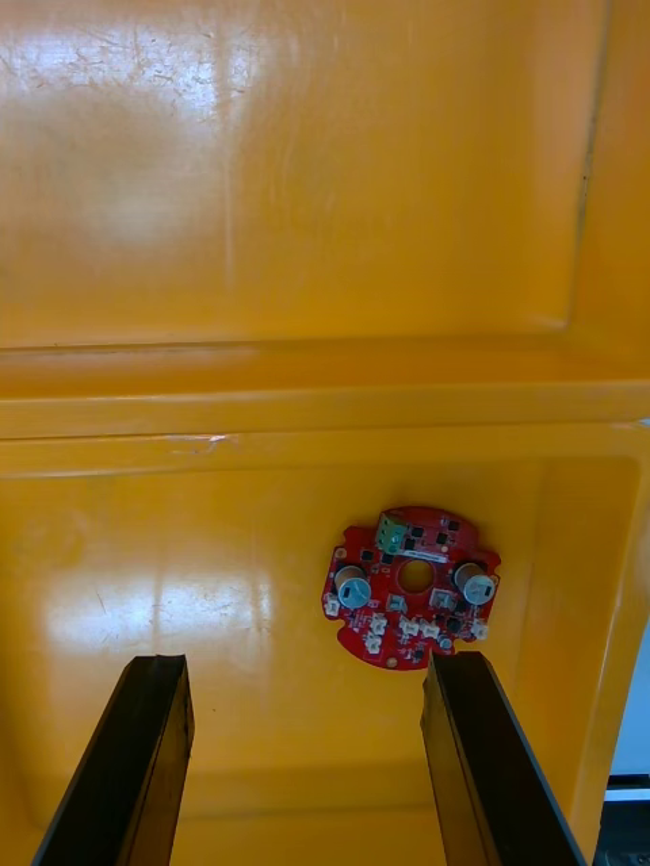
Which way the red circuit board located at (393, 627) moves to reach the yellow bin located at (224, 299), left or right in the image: left.
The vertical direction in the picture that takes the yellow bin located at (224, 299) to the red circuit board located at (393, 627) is down.
